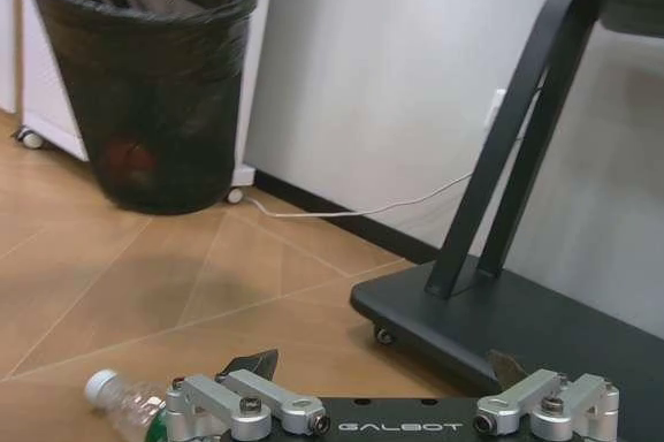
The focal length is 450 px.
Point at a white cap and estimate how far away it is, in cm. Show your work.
Location: (100, 378)
Endpoints: (89, 401), (107, 369)
Size in pixels = sqrt((107 - 89)^2 + (401 - 369)^2) = 37 px
Actual size ≈ 3.4 cm
Distance from the camera = focal length * actual size / size in pixels = 450 * 3.4 / 37 = 41.4 cm
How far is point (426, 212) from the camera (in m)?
1.07
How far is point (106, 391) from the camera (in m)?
0.43
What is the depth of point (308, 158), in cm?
126.4
